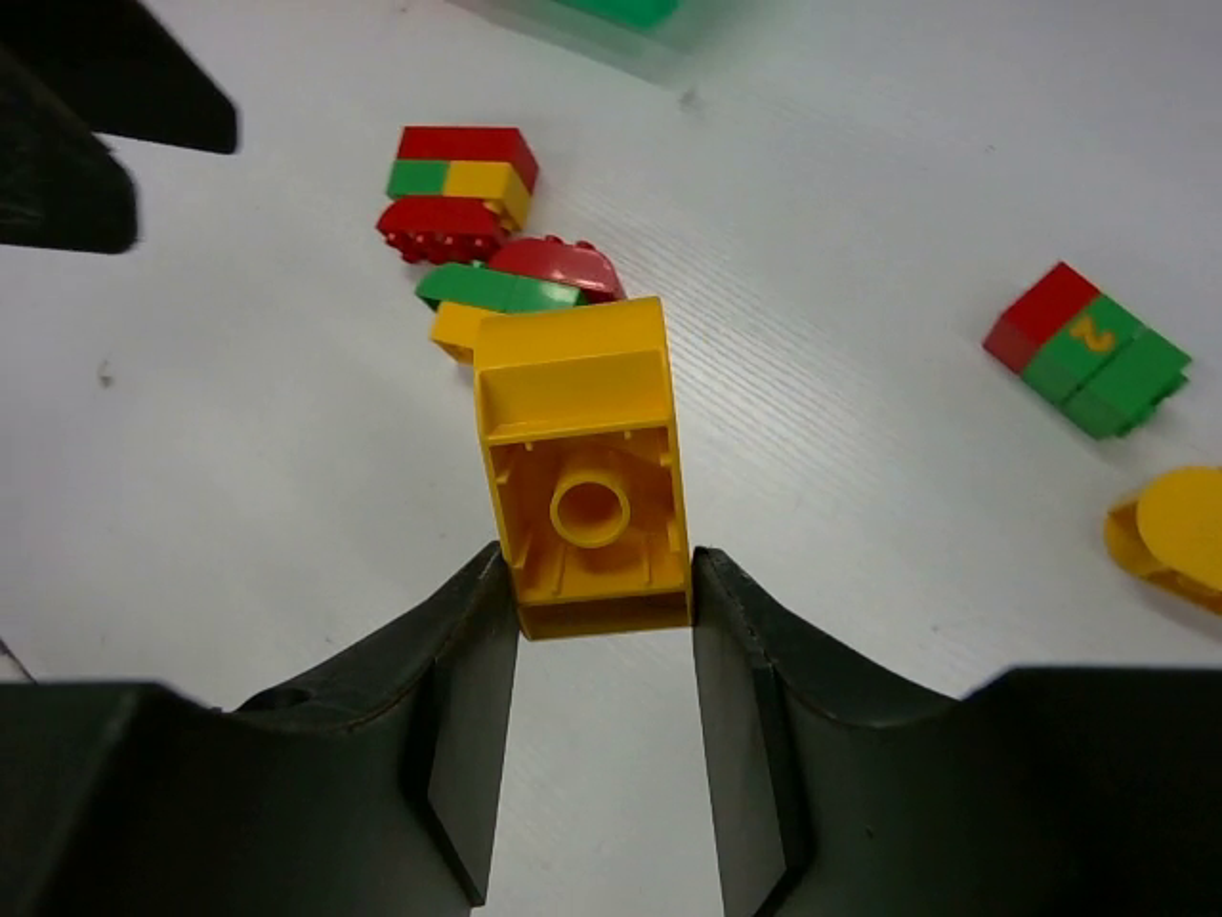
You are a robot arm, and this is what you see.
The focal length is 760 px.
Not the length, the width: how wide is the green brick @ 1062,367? The green brick @ 1062,367: about 2 cm.
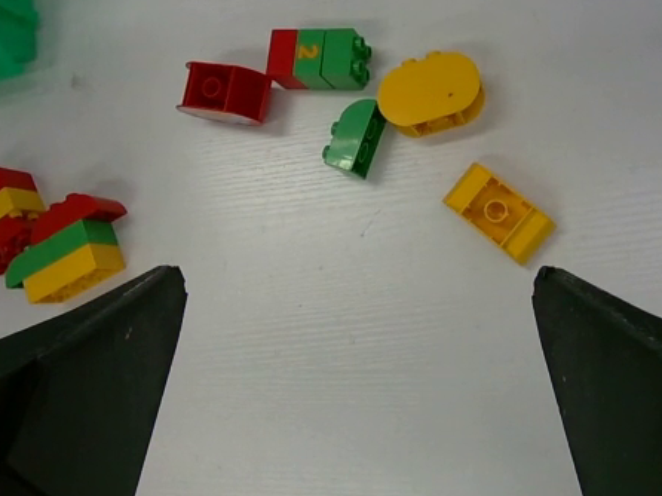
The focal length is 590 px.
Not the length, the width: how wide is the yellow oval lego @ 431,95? The yellow oval lego @ 431,95: about 6 cm.
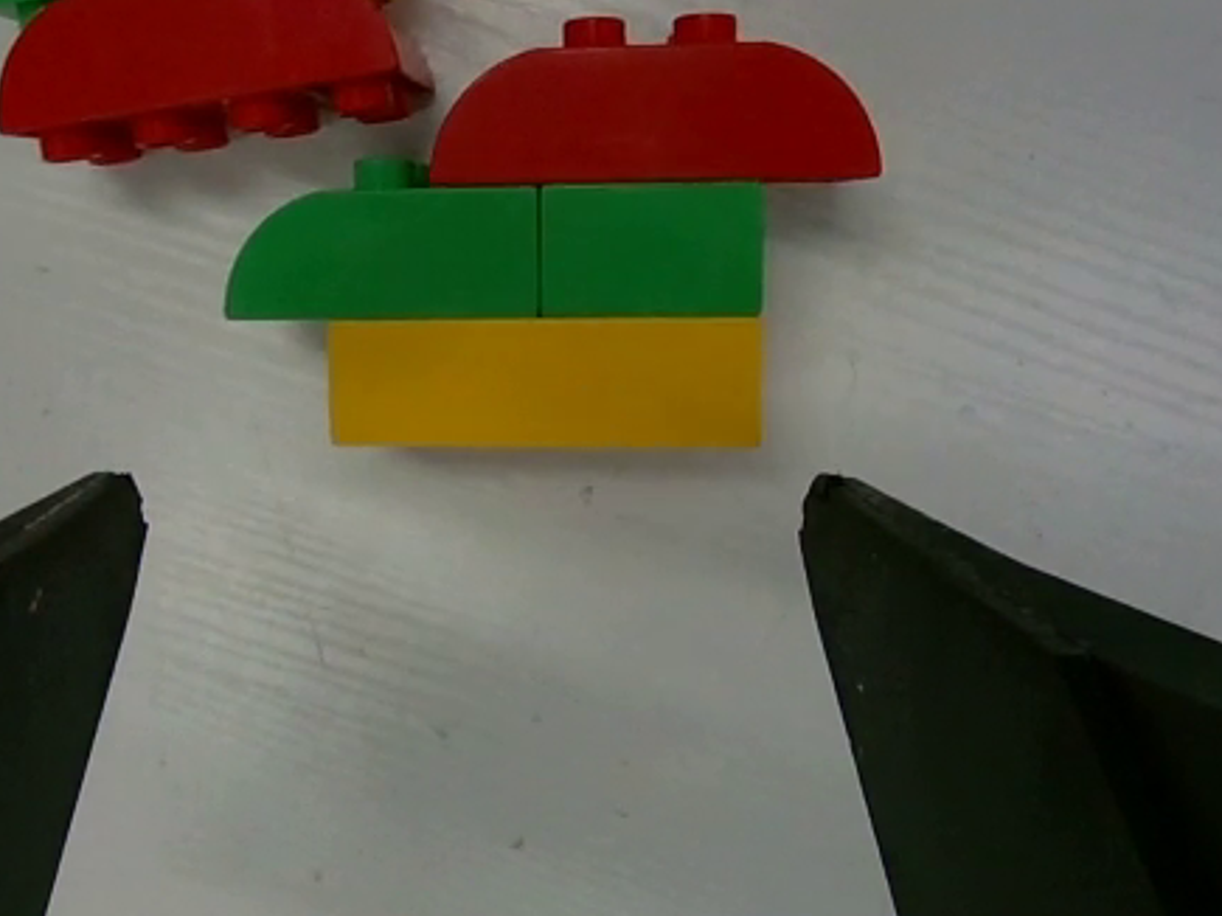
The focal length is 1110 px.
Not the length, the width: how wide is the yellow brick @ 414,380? The yellow brick @ 414,380: about 2 cm.
